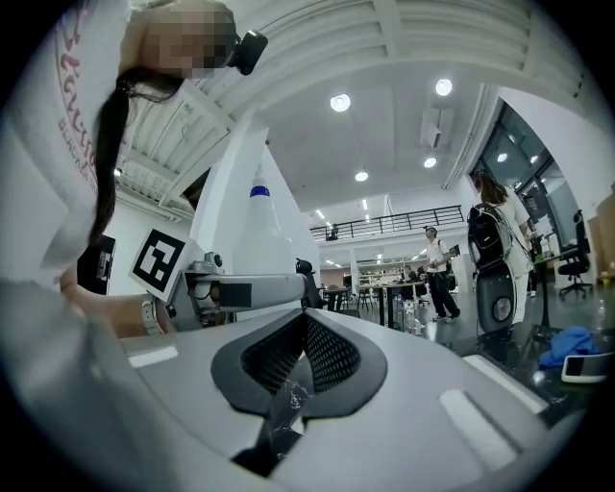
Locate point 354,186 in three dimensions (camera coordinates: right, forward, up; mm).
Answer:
(2185, 6491, 2670)

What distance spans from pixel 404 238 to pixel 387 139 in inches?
148.13

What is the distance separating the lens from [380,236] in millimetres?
5410

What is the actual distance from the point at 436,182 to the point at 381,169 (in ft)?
9.049

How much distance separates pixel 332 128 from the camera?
4099 mm

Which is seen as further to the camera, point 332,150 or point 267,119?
point 332,150

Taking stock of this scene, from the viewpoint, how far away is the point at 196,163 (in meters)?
1.572

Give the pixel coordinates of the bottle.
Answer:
(251,231)

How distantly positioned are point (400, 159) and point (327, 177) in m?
3.195

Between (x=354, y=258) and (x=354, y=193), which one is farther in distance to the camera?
(x=354, y=193)

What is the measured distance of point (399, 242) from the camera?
510.4 cm

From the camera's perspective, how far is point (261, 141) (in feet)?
3.706

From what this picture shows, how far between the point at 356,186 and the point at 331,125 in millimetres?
3159

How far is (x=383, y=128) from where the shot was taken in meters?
3.824

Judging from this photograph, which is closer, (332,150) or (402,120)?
(402,120)

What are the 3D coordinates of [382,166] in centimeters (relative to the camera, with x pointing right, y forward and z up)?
(320.7, 541.7, 327.4)

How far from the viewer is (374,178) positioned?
19.501ft

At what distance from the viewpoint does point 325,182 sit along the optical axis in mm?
6388
